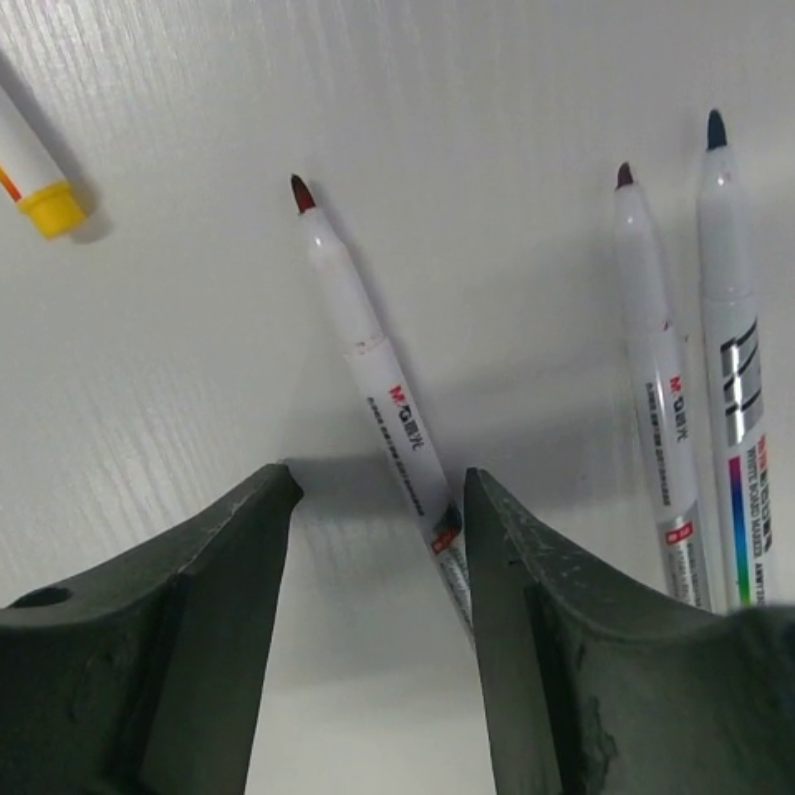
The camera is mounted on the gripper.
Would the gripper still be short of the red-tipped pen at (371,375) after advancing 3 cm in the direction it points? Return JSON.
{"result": false}
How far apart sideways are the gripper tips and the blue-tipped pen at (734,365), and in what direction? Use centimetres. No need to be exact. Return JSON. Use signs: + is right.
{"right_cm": 7}
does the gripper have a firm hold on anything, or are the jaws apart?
jaws apart, nothing firmly held
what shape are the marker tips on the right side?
They taper to a rounded point.
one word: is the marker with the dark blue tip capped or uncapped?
Uncapped
